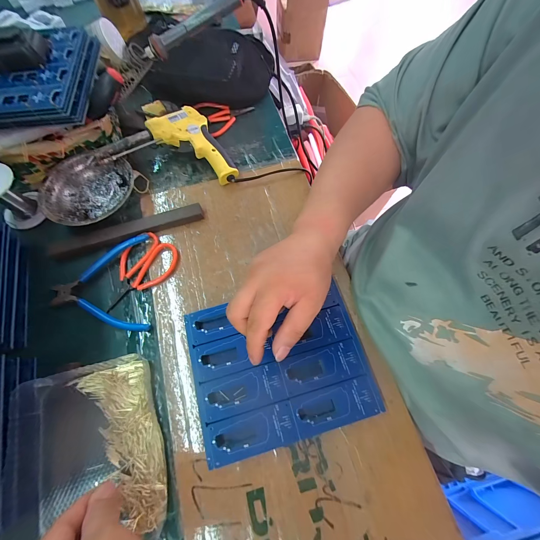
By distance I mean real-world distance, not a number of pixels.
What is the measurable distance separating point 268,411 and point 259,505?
90mm

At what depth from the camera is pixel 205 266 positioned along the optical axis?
0.353m

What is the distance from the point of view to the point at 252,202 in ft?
1.282

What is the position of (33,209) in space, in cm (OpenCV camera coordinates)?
(-35.7, -9.1, 38.2)

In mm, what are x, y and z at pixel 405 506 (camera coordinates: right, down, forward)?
(136, 238, 255)

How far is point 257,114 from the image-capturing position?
451 millimetres

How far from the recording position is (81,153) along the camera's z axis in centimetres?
37.8

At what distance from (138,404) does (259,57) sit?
576 mm

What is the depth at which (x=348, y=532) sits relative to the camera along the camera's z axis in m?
0.250

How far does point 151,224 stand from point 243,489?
0.339 m

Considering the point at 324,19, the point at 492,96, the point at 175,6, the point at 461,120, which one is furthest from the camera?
the point at 324,19

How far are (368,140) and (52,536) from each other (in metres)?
0.452

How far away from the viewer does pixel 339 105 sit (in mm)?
978

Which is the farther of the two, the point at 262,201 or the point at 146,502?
the point at 262,201

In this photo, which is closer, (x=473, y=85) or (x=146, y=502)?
(x=473, y=85)

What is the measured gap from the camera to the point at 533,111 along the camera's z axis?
0.557ft

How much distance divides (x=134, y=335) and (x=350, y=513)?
30.9 cm

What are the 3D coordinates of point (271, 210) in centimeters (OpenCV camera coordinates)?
(0.2, -9.0, 38.2)

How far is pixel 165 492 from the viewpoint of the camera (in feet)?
0.850

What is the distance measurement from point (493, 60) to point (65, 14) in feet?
2.865

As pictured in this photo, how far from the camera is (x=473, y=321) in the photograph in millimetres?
232

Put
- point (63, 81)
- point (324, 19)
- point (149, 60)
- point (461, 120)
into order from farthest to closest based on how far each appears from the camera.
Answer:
point (324, 19) > point (149, 60) > point (63, 81) > point (461, 120)

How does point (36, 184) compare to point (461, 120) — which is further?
point (36, 184)
